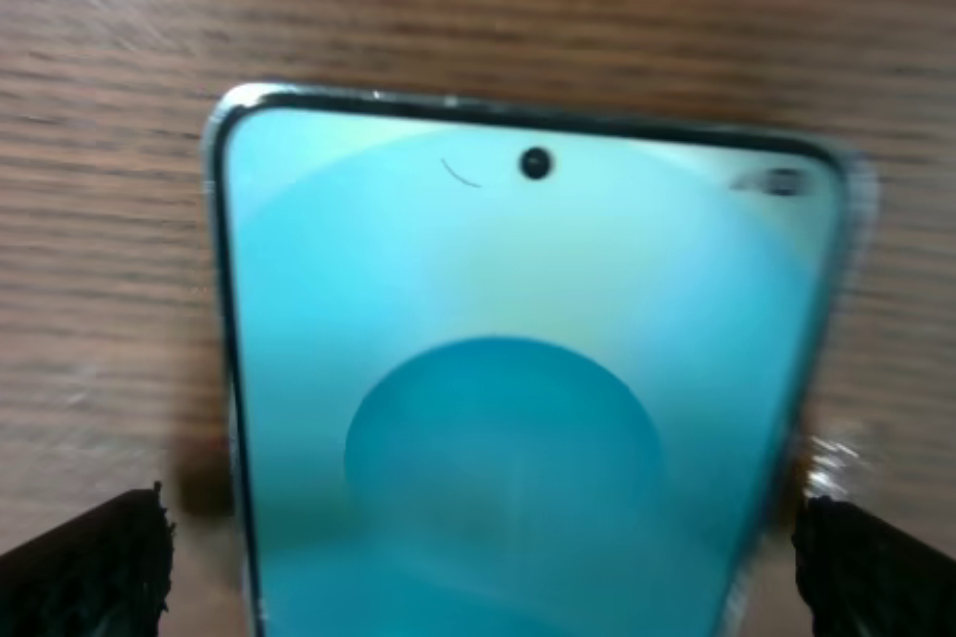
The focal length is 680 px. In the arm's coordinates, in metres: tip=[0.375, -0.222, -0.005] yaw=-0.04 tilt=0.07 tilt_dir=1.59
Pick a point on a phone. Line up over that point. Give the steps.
Phone: at (530, 282)
Going straight down, the gripper lands at: (489, 532)
Error right in the picture ≈ 0.004 m
Error up in the picture ≈ 0.038 m
Picture right, in the arm's axes = (cos(yaw), sin(yaw)) = (cos(-0.04), sin(-0.04)) = (0.999, -0.040)
Picture up, in the arm's axes = (-sin(yaw), cos(yaw)) = (0.040, 0.999)
Move = error right × picture right + error up × picture up = 0.004 × (0.999, -0.040) + 0.038 × (0.040, 0.999) = (0.006, 0.038) m
New position = tip + move = (0.375, -0.222) + (0.006, 0.038) = (0.381, -0.184) m
Length of the move = √(0.006² + 0.038²) = 0.038 m
Lined up to begin with (within 0.02 m)? 0.038 ≥ 0.02, so no
